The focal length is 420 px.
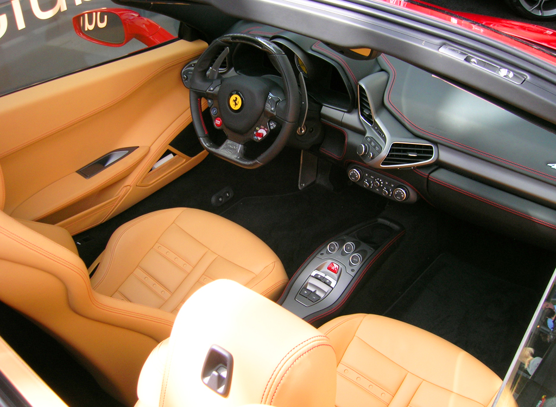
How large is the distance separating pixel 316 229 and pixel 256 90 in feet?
2.85

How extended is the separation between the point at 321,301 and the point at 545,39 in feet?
5.02

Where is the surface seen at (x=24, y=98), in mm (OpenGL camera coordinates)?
(-888, 368, -1466)

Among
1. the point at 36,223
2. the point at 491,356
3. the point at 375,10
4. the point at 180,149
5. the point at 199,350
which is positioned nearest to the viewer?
the point at 199,350

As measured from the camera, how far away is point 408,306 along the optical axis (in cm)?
183

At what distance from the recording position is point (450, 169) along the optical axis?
4.67 ft

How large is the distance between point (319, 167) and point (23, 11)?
1445mm

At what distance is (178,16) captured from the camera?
1.78 meters

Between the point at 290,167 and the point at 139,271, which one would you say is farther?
the point at 290,167

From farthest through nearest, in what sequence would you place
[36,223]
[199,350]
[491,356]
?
[491,356]
[36,223]
[199,350]

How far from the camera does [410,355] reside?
122 centimetres

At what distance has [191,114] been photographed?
1.70 m

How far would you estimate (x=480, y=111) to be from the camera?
1301mm

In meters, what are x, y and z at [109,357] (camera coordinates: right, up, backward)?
(-0.44, -0.40, -1.08)

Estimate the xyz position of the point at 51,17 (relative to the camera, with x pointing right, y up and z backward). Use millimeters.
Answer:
(-936, 767, -1726)

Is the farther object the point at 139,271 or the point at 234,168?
the point at 234,168

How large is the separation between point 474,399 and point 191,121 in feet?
5.15

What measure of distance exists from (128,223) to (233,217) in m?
0.72

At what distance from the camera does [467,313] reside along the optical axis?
5.91 feet

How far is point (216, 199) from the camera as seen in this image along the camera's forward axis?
2.18 m

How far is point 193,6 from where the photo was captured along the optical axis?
174 centimetres

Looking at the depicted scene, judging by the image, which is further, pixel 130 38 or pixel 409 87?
pixel 130 38

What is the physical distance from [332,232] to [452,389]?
1.05 metres
